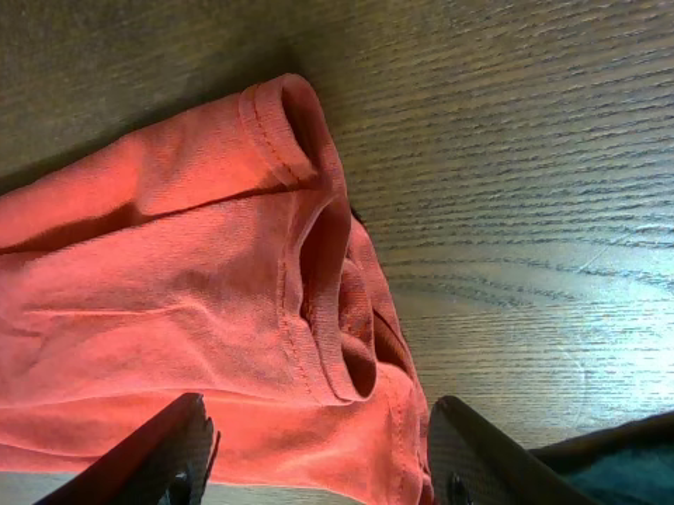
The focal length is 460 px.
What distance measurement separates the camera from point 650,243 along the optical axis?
135 mm

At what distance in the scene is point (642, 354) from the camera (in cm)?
15.2

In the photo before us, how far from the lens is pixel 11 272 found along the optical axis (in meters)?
0.18

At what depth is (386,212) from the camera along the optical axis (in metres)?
0.15

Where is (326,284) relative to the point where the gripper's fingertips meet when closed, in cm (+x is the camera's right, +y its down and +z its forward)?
(0.1, -2.6, 2.8)

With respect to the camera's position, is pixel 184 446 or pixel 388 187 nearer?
pixel 184 446

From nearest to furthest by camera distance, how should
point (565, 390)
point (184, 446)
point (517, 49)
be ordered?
point (184, 446), point (517, 49), point (565, 390)

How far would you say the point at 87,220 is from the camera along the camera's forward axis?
16.9 cm

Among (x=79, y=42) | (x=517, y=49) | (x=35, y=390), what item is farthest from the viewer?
(x=35, y=390)

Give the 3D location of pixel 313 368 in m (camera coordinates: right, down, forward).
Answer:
(-0.006, 0.032, 0.126)

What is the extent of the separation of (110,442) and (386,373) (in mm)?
166

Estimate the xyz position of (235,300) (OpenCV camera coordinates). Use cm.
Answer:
(-3.2, 1.5, 14.4)

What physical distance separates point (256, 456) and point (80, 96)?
168mm

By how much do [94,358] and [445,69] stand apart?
0.567 ft

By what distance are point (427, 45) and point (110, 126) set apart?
0.361ft

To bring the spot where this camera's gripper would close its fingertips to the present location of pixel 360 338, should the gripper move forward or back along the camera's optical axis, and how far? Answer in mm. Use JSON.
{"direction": "forward", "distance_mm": 50}

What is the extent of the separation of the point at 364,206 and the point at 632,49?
8.1 centimetres

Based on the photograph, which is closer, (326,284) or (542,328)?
(326,284)

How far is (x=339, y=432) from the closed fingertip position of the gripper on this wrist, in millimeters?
103

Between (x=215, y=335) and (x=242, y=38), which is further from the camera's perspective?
(x=215, y=335)

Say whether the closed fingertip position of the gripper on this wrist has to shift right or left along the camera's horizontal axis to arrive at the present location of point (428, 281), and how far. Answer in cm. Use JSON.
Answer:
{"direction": "right", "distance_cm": 3.5}

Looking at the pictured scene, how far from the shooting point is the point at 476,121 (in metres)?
0.13

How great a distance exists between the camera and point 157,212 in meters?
0.15

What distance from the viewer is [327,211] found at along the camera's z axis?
128mm

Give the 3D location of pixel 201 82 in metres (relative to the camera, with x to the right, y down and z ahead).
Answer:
(-0.043, -0.054, 0.142)

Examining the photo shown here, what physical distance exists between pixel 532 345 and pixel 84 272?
167 mm

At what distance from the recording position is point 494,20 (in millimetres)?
117
